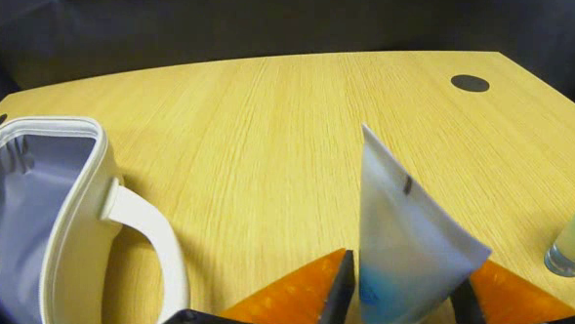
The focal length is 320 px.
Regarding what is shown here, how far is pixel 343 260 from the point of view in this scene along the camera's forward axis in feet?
0.443

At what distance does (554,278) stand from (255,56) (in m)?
0.478

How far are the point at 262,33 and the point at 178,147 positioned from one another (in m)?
0.254

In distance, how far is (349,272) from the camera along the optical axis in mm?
128

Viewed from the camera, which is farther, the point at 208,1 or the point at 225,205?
the point at 208,1

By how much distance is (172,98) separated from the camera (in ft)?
1.206

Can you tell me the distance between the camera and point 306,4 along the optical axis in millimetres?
394

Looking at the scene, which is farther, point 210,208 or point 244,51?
point 244,51

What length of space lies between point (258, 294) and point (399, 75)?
0.347 metres

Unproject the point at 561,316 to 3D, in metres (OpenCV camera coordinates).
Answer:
(0.076, 0.062, 0.057)

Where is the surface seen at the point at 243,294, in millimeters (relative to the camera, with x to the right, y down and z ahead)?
(-32, 86, 166)

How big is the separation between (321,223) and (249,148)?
4.16 inches

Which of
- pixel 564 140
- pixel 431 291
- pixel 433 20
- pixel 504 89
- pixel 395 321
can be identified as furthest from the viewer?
pixel 433 20

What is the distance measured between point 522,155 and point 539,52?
0.390m

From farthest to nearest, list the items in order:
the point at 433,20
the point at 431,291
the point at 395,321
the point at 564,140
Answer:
the point at 433,20, the point at 564,140, the point at 395,321, the point at 431,291

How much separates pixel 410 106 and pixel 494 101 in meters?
0.108

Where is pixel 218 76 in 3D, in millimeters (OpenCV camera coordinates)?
(-102, -125, 406)

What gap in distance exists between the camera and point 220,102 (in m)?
0.343

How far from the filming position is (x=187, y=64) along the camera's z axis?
46.2cm

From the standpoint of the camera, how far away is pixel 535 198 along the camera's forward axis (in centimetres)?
17.5

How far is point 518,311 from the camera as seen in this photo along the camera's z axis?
6.9cm

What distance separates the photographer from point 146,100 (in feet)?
1.226

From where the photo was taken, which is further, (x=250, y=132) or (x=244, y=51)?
(x=244, y=51)
